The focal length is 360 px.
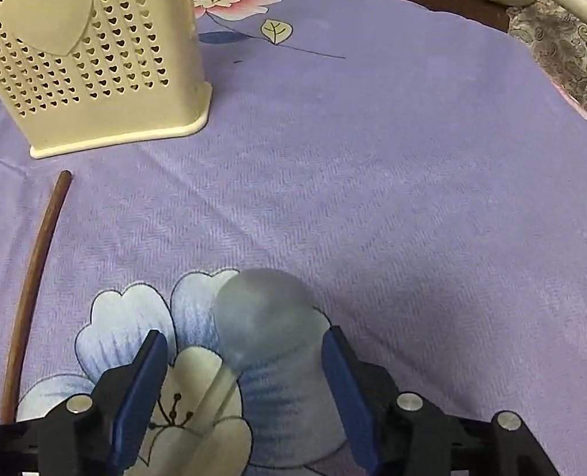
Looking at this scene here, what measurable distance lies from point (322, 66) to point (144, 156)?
0.477 ft

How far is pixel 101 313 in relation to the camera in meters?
0.132

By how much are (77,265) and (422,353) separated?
15.5 centimetres

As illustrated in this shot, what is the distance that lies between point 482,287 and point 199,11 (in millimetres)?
384

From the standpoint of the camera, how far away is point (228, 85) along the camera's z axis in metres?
0.230

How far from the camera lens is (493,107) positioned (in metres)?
0.208

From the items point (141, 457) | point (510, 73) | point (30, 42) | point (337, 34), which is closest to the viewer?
point (141, 457)

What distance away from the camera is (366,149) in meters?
0.186

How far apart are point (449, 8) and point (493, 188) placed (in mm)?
456

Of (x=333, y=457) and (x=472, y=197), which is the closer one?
(x=333, y=457)

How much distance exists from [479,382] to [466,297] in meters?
0.036

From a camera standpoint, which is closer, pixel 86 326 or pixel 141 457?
pixel 141 457

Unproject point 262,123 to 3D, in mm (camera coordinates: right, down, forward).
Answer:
(-17, -68, 202)

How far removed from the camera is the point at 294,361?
0.400 ft

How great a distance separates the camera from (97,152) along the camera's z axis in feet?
0.635

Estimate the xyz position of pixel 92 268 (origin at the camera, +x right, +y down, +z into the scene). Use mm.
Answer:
(-93, 14, 145)

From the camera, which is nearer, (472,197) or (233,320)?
(233,320)

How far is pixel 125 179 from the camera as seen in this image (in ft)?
0.584

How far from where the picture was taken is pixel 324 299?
0.136 meters

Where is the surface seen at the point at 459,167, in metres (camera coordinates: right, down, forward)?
(0.091, -0.038, 0.176)

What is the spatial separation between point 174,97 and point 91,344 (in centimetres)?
13.7

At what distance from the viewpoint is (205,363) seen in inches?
4.77

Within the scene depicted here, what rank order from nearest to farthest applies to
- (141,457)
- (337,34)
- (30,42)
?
(141,457), (30,42), (337,34)
